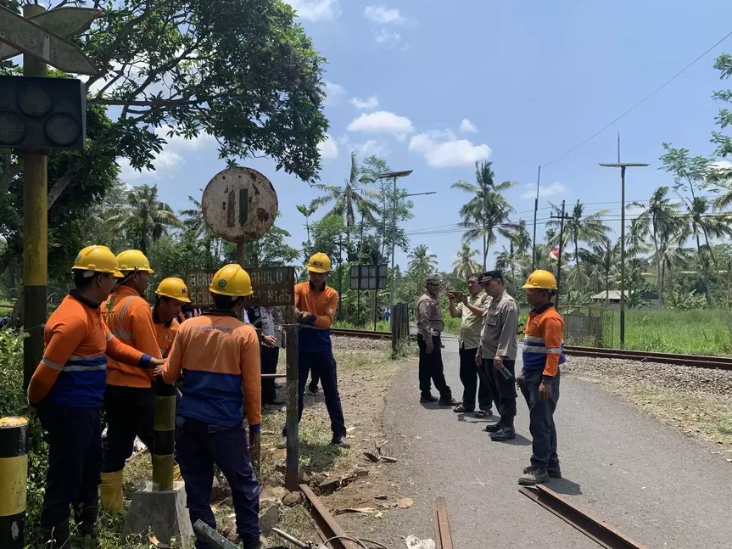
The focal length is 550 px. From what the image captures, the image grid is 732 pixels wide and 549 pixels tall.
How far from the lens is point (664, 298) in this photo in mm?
55926

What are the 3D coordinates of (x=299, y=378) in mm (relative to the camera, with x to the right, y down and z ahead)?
(-727, 1145, 6040)

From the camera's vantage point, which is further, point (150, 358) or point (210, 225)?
point (210, 225)

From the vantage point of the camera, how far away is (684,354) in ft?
54.1

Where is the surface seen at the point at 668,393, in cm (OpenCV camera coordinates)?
(554, 218, 1031)

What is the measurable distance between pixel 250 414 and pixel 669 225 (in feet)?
188

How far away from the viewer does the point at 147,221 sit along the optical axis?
37738 millimetres

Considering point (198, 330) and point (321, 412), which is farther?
point (321, 412)

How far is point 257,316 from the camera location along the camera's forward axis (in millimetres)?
7875

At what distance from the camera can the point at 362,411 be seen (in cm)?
832

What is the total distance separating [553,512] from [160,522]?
3078mm

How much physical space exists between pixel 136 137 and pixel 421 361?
318 inches

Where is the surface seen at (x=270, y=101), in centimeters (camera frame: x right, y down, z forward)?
(-229, -412, 1322)

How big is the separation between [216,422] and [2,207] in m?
7.71

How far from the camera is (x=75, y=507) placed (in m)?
3.62

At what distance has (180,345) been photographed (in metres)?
3.48

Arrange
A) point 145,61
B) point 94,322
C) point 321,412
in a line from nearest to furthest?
point 94,322 < point 321,412 < point 145,61

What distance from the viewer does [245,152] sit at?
44.7 ft

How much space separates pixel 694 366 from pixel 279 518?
12.7 metres

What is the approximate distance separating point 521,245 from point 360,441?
45837mm

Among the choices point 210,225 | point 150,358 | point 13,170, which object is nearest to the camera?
point 150,358

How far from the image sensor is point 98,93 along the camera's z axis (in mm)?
12309
